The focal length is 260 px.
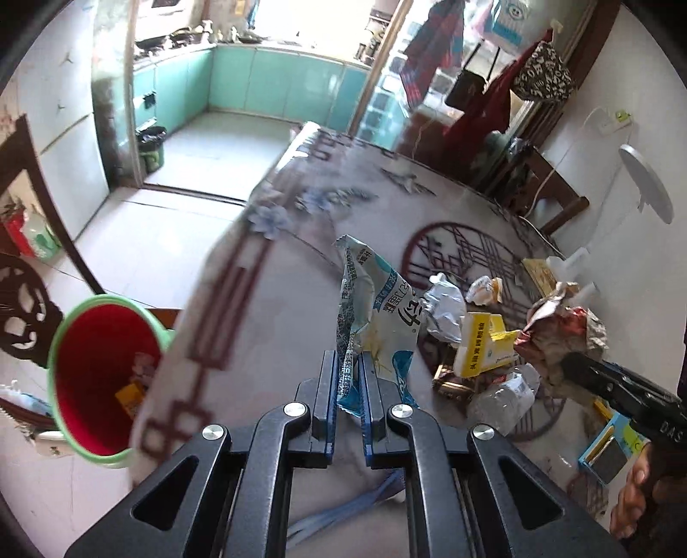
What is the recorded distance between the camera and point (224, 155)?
1621mm

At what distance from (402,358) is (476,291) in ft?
0.87

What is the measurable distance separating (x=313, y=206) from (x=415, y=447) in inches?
14.91

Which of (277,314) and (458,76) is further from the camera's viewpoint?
(458,76)

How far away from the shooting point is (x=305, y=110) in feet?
6.84

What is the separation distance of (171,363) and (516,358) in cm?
43.5

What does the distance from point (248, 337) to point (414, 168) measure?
0.56 metres

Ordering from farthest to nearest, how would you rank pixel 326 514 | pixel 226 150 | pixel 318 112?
1. pixel 318 112
2. pixel 226 150
3. pixel 326 514

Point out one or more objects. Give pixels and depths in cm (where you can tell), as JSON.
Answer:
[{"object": "blue-and-white snack wrapper", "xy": [375, 316]}, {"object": "round table", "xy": [266, 318], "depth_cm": 27.2}, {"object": "silver wrapper", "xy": [445, 307], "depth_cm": 30.1}]

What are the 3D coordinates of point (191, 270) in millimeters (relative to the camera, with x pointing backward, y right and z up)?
(-1075, -704, 90)

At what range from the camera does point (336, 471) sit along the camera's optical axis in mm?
205

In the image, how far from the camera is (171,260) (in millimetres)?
1066

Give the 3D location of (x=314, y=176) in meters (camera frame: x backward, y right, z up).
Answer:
(-0.441, -0.052, 0.202)

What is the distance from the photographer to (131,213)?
1.12m

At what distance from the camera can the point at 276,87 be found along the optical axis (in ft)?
6.15

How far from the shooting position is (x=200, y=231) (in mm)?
1201

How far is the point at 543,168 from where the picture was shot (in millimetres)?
737

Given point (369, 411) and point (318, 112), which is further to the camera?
point (318, 112)
